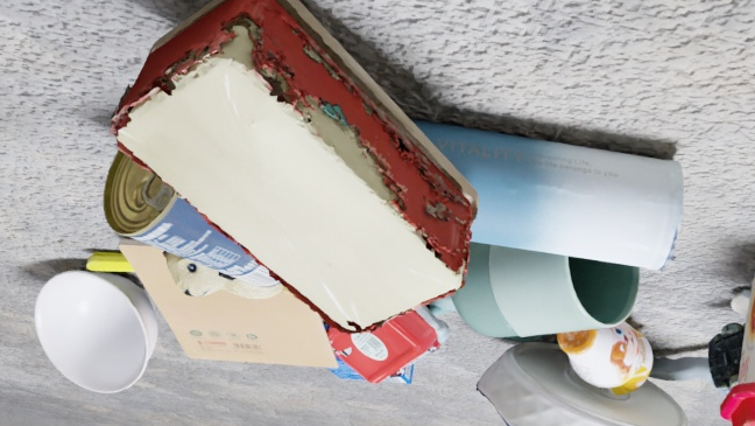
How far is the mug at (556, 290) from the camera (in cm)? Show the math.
Opposite edges: (459, 290), (629, 314)
True span ~ 11.5 cm
Span in the image = sqrt((629 - 459)**2 + (314 - 290)**2) = 172 px
Focal length ~ 1070 px
Distance from the camera = focal length * true span / span in the image = 1070 * 11.5 / 172 = 71.5 cm
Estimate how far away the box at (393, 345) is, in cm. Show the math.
Opposite edges: (335, 357), (446, 333)
True span ~ 9.9 cm
Span in the image = sqrt((446 - 335)**2 + (357 - 333)**2) = 114 px
Distance from the camera = focal length * true span / span in the image = 1070 * 9.9 / 114 = 92.9 cm
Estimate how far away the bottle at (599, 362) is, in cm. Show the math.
Opposite edges: (559, 347), (652, 348)
True span ~ 8.0 cm
Span in the image = sqrt((652 - 559)**2 + (348 - 347)**2) = 93 px
Distance from the camera = focal length * true span / span in the image = 1070 * 8.0 / 93 = 92.0 cm
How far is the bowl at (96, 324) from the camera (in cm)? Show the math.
Opposite edges: (35, 328), (158, 328)
True span ~ 11.3 cm
Span in the image = 158 - 35 = 123 px
Distance from the camera = focal length * true span / span in the image = 1070 * 11.3 / 123 = 98.3 cm
